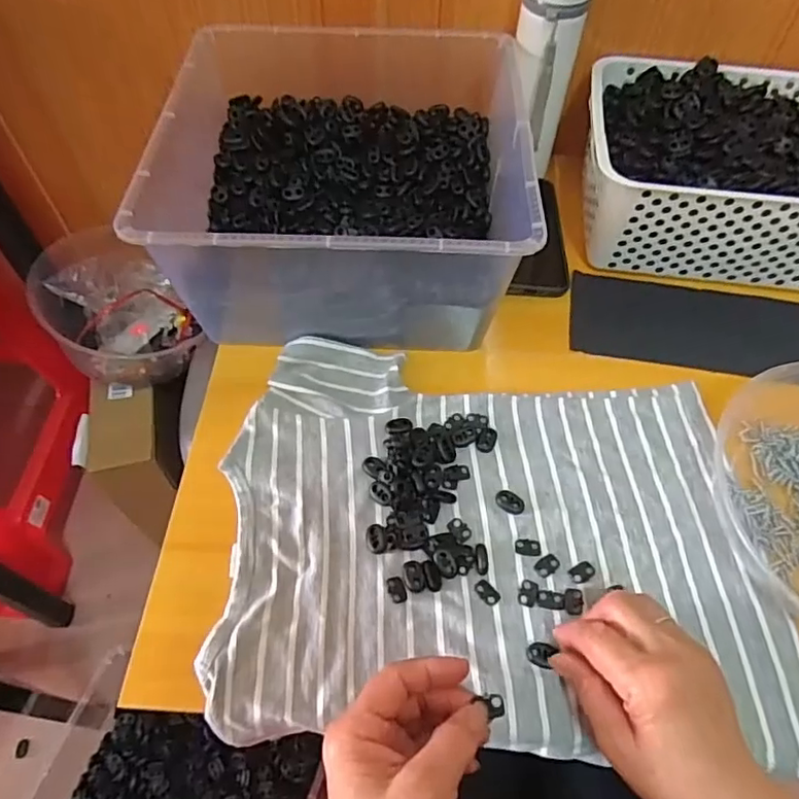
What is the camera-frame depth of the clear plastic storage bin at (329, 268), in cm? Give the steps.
Edge pixels: (114, 215), (544, 215)
Physical size across the view ≈ 40.0 cm
Size in pixels = 544 − 114 = 430 px
Focal length ≈ 600 px
Depth = focal length × physical size ÷ size in pixels = 600 × 40.0 ÷ 430 = 55.8 cm
